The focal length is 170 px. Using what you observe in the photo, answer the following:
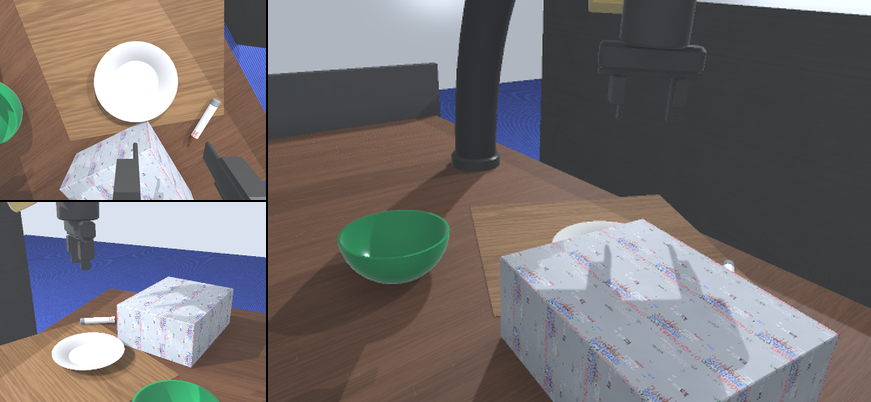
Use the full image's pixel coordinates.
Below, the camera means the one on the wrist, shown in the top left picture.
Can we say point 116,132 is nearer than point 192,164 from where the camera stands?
Yes

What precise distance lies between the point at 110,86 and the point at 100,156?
0.127 meters

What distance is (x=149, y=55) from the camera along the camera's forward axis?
27.5 centimetres

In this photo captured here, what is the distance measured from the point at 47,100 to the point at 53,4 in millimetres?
164

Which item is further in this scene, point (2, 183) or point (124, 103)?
point (2, 183)

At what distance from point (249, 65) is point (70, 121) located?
1205 mm

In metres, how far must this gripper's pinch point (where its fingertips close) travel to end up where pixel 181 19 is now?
0.215

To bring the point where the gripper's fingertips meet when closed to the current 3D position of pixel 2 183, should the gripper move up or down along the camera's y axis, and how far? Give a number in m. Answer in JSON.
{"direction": "down", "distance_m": 0.158}

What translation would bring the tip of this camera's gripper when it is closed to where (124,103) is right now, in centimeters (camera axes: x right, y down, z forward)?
(-4.6, -3.5, 17.5)

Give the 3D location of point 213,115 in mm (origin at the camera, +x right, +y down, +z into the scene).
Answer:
(157, 31, 328)

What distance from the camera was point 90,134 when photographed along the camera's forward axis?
34.6cm

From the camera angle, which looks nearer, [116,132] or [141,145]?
[141,145]

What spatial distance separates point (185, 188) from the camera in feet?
1.178

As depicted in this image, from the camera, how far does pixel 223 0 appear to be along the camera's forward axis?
0.254 m

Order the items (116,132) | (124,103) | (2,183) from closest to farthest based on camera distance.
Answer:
(124,103)
(116,132)
(2,183)

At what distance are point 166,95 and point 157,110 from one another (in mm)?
33

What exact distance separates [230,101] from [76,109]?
0.964ft

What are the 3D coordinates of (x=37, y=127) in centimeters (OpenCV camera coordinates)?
(-19.5, 5.5, 34.1)

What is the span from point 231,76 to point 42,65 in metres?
0.334

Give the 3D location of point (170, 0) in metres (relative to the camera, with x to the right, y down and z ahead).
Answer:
(0.057, -0.150, 0.255)

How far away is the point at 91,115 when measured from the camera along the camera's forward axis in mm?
329

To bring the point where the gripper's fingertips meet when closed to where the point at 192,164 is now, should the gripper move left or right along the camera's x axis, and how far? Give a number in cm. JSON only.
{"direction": "right", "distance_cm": 10.2}

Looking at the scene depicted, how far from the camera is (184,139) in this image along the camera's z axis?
0.350 m

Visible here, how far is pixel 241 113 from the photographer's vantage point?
32.7 cm

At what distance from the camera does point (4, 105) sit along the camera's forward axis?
1.047 feet

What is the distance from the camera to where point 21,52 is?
286mm

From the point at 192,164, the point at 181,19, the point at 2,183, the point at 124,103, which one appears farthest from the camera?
the point at 2,183
